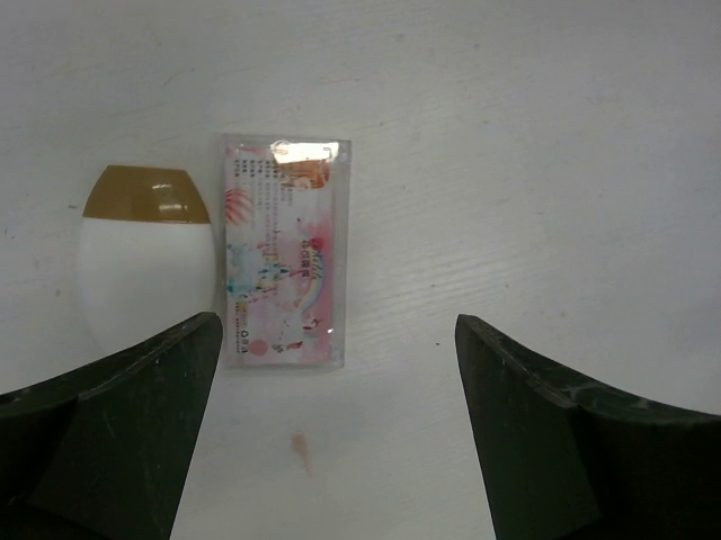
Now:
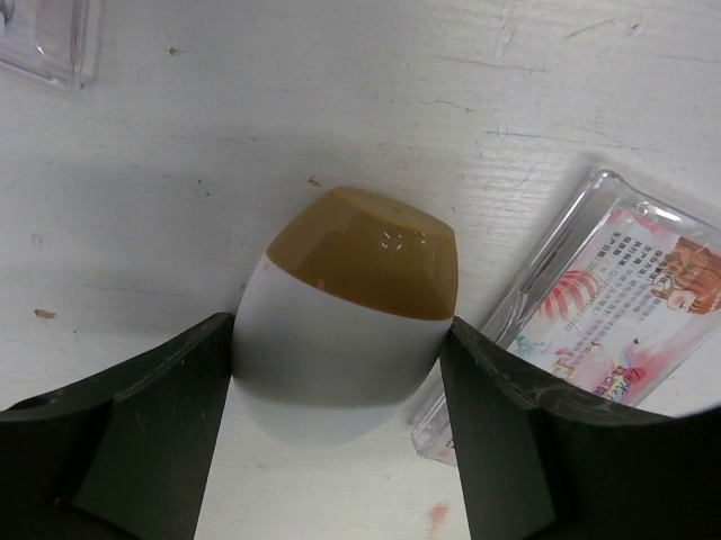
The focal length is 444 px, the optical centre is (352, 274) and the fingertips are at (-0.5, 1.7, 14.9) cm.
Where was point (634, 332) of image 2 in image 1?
[293, 214]
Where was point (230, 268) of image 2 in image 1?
[45, 281]
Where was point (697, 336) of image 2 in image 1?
[333, 202]
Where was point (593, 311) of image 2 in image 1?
[259, 210]
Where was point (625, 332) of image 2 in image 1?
[288, 216]
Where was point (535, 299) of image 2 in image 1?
[222, 217]
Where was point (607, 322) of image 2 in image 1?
[272, 214]
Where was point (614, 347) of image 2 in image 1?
[289, 228]
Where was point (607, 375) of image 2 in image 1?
[301, 250]
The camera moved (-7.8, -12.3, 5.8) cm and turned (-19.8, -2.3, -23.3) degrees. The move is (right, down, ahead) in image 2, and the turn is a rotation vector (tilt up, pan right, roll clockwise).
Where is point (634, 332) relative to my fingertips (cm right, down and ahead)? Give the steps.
In image 1: (293, 214)
Lens distortion: small
Without the rotation = (293, 214) rotated by (19.8, 2.3, 23.3) degrees = (370, 30)
Shift in y = 30 − 332 = -302 px
Pixels from centre = 30 − 274 = -244 px
Depth = (focal length × move down − pixels from centre × move ahead) ÷ shift = (444 × (-12.3) − (-244) × 5.8) ÷ (-302) = (-5461.2 − (-1415.2)) ÷ (-302) = -4046 ÷ (-302) = 13.4 cm
Right of the camera = (x − centre x) × depth ÷ focal length = (634 − 352) × 13.4 ÷ 444 = 8.5 cm
Down from the camera = (y − centre y) × depth ÷ focal length = (332 − 274) × 13.4 ÷ 444 = 1.8 cm
From the fingertips = (right, down, depth) − fingertips = (8.5, 1.8, 13.4) − (-0.5, 1.7, 14.9) = (9.0, 0.1, -1.5) cm
Between the fingers? no
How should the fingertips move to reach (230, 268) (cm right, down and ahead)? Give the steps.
In image 1: (45, 281)
Lens distortion: small
Without the rotation = (45, 281) rotated by (19.8, 2.3, 23.3) degrees = (96, -5)
Shift in y = -5 − 268 = -273 px
Pixels from centre = -5 − 274 = -279 px
Depth = (focal length × move down − pixels from centre × move ahead) ÷ shift = (444 × (-12.3) − (-279) × 5.8) ÷ (-273) = (-5461.2 − (-1618.2)) ÷ (-273) = -3843 ÷ (-273) = 14.1 cm
Right of the camera = (x − centre x) × depth ÷ focal length = (230 − 352) × 14.1 ÷ 444 = -3.9 cm
Down from the camera = (y − centre y) × depth ÷ focal length = (268 − 274) × 14.1 ÷ 444 = -0.2 cm
From the fingertips = (right, down, depth) − fingertips = (-3.9, -0.2, 14.1) − (-0.5, 1.7, 14.9) = (-3.4, -1.9, -0.8) cm
Between the fingers? no
